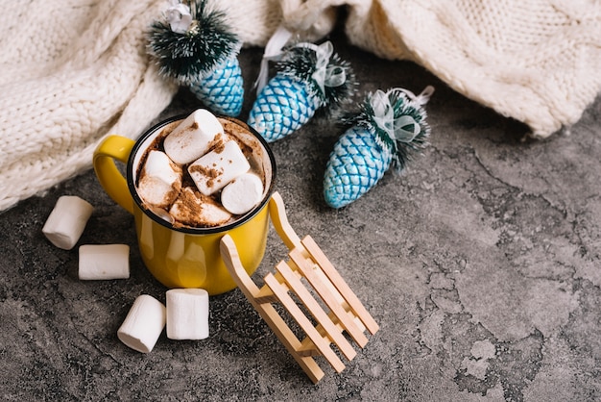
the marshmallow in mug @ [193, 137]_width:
0.9in
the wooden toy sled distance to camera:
22.4in
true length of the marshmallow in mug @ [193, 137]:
1.4in
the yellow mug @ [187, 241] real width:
4.0in
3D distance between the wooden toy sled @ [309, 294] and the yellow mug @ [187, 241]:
3.0in
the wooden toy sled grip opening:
2.0in
